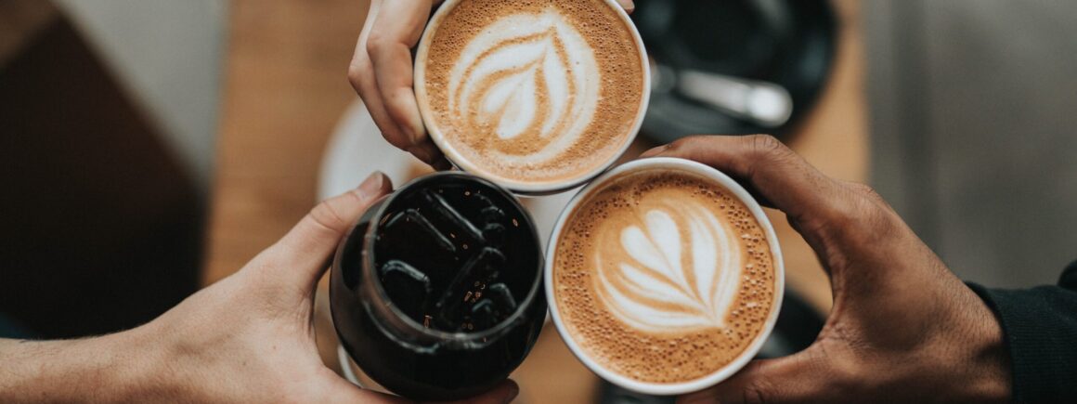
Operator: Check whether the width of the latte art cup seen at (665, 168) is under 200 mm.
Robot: yes
